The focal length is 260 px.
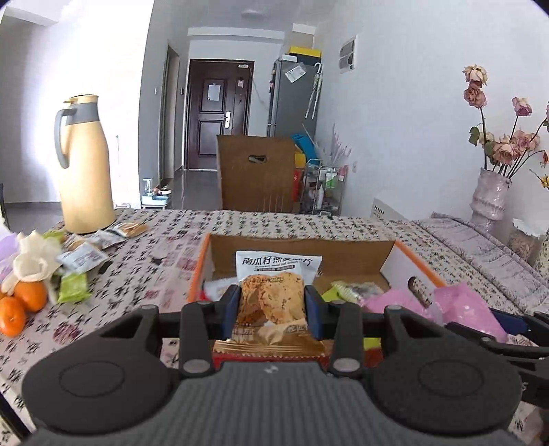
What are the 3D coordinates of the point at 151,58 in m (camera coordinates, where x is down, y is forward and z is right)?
(-1.889, 2.150, -1.346)

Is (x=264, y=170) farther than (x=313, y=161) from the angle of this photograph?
No

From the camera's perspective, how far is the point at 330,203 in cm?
222.5

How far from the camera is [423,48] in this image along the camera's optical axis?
3.152 feet

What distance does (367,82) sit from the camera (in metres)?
1.652

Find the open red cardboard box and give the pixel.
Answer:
(294,248)

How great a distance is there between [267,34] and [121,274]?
461.1cm

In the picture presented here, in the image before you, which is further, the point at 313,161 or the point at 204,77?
the point at 204,77

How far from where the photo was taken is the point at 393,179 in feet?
4.680

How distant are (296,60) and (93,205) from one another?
3.019 m

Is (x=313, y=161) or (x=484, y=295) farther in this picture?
(x=313, y=161)

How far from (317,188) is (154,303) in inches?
76.48

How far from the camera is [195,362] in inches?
2.36

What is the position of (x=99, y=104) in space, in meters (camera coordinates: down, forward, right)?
(-1.322, 2.036, -1.839)

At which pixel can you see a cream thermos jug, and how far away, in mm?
(84,164), 430 mm

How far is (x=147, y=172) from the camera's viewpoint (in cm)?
276.4

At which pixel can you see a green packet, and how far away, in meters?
(73, 286), 0.289 meters

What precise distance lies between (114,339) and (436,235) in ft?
2.610

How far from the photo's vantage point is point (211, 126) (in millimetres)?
4379

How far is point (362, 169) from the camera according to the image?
1.836 meters
